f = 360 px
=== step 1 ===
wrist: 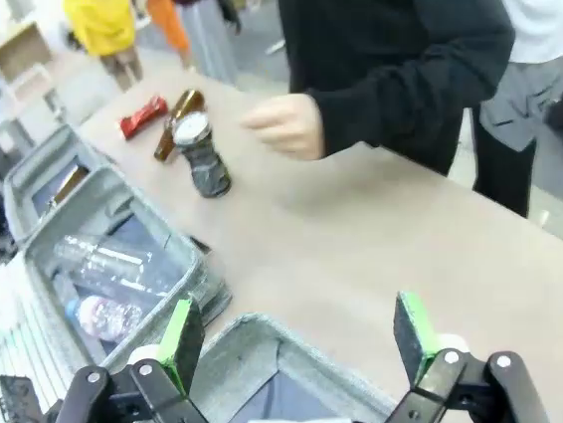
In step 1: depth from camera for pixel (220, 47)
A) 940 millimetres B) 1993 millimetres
B) 1993 millimetres
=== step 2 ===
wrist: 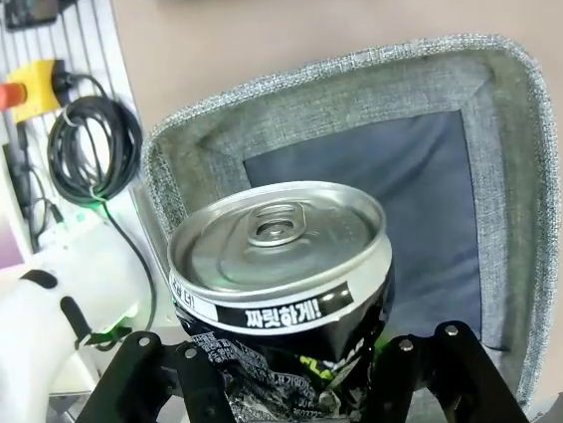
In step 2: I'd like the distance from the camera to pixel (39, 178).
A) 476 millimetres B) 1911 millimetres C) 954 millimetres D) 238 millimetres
A) 476 millimetres
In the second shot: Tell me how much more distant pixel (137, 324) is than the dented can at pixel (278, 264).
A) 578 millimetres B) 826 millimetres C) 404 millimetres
C) 404 millimetres
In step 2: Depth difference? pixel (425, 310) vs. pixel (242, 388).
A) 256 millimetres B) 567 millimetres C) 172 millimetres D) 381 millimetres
C) 172 millimetres
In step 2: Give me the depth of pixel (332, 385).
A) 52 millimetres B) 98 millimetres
B) 98 millimetres
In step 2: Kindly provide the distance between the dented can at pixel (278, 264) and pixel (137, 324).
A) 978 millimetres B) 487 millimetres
B) 487 millimetres
